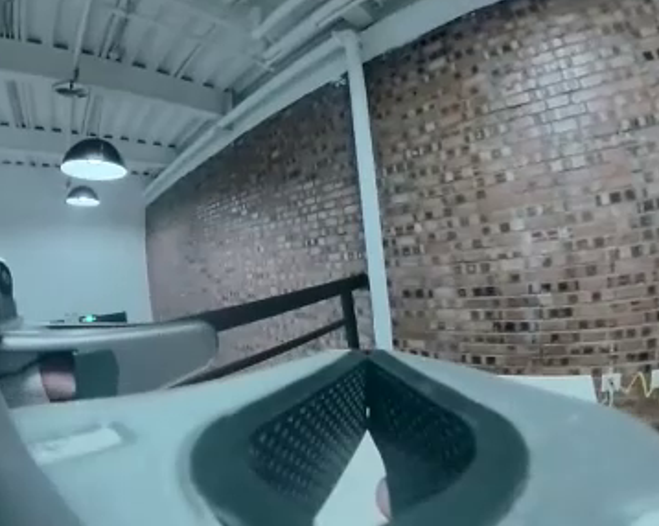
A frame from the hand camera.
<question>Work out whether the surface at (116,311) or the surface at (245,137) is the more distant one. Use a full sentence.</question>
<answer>Between the surface at (116,311) and the surface at (245,137), the one lying at greater depth is the surface at (116,311).</answer>
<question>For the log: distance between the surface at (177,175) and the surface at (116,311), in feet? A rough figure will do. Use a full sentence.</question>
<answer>The surface at (177,175) and the surface at (116,311) sit about 10 feet from each other.</answer>
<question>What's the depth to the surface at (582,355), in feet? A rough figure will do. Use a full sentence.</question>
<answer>The distance from the camera to the surface at (582,355) is 3 feet.</answer>
